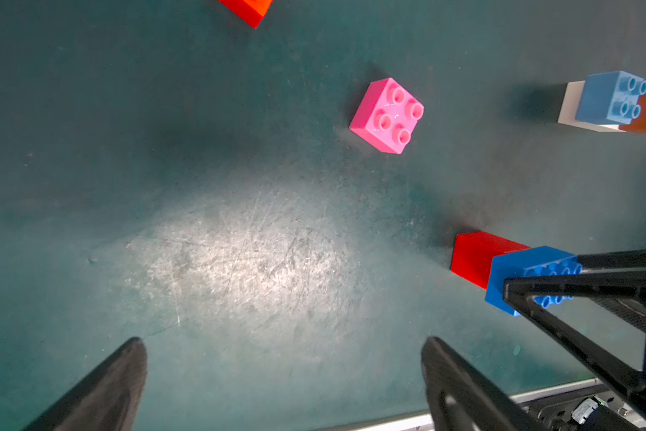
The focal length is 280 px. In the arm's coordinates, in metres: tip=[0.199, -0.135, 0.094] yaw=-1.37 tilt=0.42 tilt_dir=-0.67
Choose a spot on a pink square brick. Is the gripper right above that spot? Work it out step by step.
Pink square brick: at (391, 111)
Going straight down, the gripper lands at: (239, 262)
Offset right in the picture ~ 0.090 m
Offset up in the picture ~ 0.084 m
Picture right, in the arm's axes = (cos(yaw), sin(yaw)) = (cos(-1.37), sin(-1.37)) = (0.199, -0.980)
Picture up, in the arm's axes = (-sin(yaw), cos(yaw)) = (0.980, 0.199)
Move = offset right * picture right + offset up * picture up = 0.090 * (0.199, -0.980) + 0.084 * (0.980, 0.199) = (0.100, -0.071) m
New position = tip + move = (0.199, -0.135) + (0.100, -0.071) = (0.299, -0.206) m
Length of the move = sqrt(0.100**2 + (-0.071)**2) = 0.123 m
Lined up (within 0.02 m)? 0.123 >= 0.02, so no
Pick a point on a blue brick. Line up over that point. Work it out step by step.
Blue brick: at (612, 90)
Going straight down, the gripper lands at: (239, 262)
Offset right in the picture ~ 0.268 m
Offset up in the picture ~ 0.100 m
Picture right, in the arm's axes = (cos(yaw), sin(yaw)) = (cos(-1.37), sin(-1.37)) = (0.199, -0.980)
Picture up, in the arm's axes = (-sin(yaw), cos(yaw)) = (0.980, 0.199)
Move = offset right * picture right + offset up * picture up = 0.268 * (0.199, -0.980) + 0.100 * (0.980, 0.199) = (0.151, -0.243) m
New position = tip + move = (0.199, -0.135) + (0.151, -0.243) = (0.350, -0.378) m
Length of the move = sqrt(0.151**2 + (-0.243)**2) = 0.286 m
Lined up before the move (within 0.02 m)? 0.286 >= 0.02, so no
